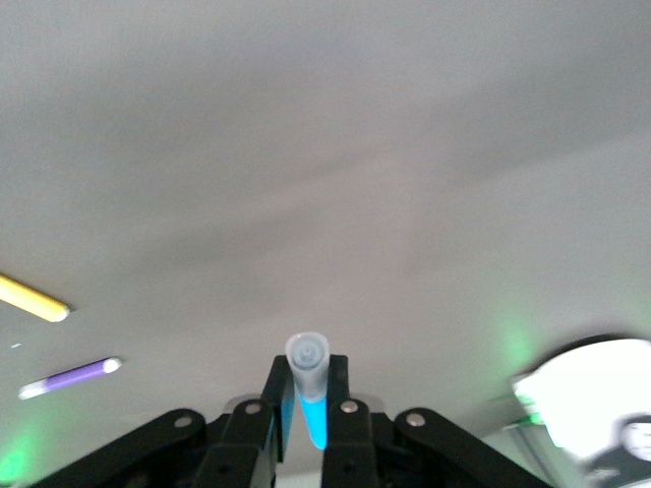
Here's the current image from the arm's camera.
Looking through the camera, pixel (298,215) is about 31 centimeters away.
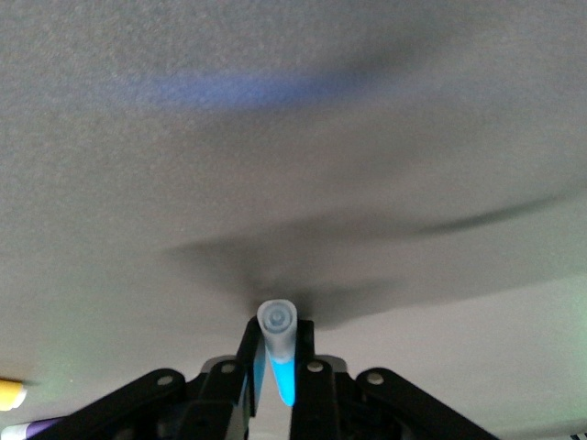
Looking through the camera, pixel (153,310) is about 14 centimeters away.
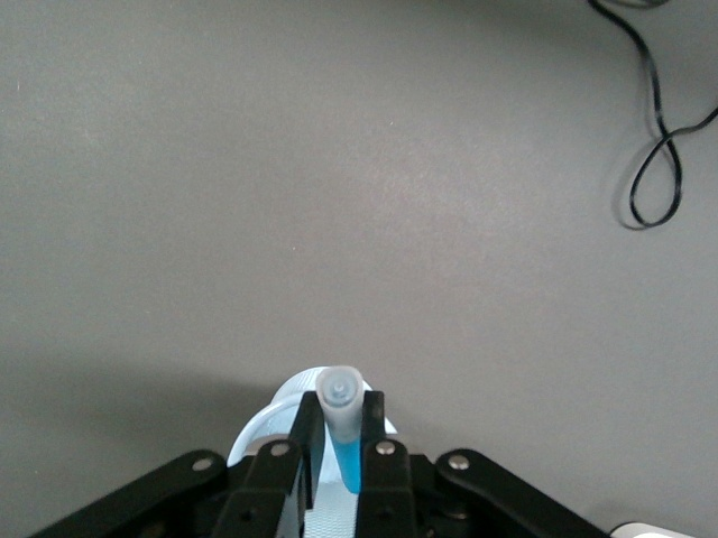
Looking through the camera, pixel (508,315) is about 32 centimeters away.
